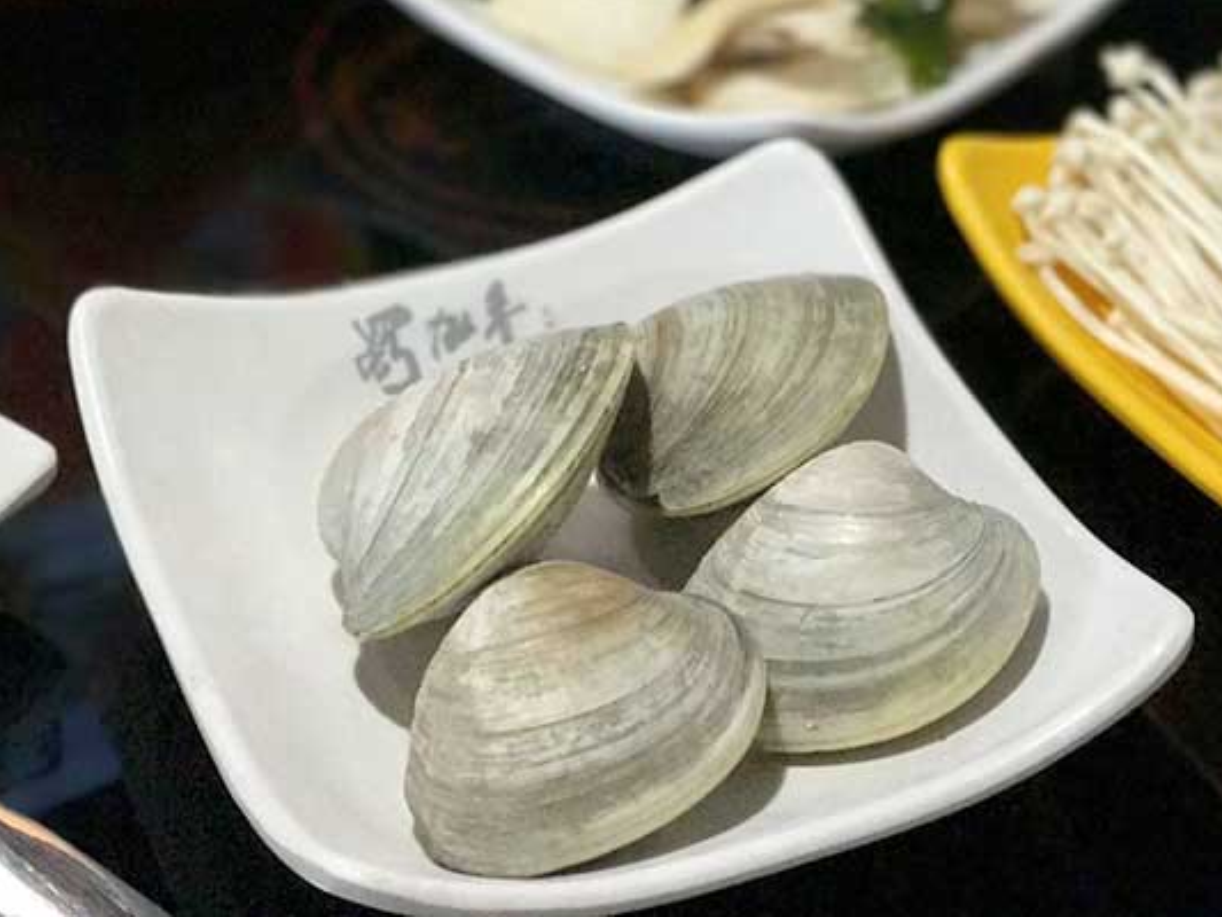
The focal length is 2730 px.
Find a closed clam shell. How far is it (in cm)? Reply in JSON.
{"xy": [576, 718], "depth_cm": 45.5}
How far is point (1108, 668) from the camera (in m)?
0.482
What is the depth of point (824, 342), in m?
0.517
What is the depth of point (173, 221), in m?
0.658
